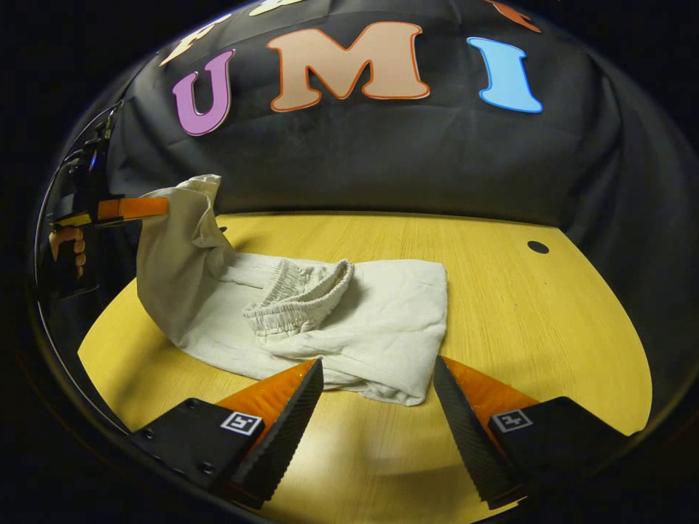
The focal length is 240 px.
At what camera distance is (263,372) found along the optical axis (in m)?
0.228

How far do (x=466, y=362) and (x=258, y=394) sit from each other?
0.229 m

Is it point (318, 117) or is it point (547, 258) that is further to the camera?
point (318, 117)

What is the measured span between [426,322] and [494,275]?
19.9 cm

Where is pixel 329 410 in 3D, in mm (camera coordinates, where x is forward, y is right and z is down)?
(193, -26, 172)

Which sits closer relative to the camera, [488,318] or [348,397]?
[348,397]

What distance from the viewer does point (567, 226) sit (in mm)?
448

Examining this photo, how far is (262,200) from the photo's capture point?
615mm

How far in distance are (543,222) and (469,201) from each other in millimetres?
246

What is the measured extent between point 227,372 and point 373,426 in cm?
19.2

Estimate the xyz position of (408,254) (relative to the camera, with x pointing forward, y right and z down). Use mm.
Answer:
(431, 111, -17)

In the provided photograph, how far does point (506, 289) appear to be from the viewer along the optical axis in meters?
0.313

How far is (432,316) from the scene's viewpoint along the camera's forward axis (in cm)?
25.0

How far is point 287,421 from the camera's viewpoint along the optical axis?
0.249ft

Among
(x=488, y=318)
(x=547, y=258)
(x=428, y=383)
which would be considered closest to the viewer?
(x=428, y=383)

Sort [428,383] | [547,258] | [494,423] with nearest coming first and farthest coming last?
[494,423] < [428,383] < [547,258]

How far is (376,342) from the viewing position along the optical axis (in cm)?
21.8

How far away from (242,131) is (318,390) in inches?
25.36

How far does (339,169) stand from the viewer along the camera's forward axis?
1.724 ft

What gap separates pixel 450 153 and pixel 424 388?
520 mm

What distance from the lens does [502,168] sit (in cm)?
42.1

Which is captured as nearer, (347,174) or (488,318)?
(488,318)

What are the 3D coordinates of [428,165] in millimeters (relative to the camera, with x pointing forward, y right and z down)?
(478, 177, -258)
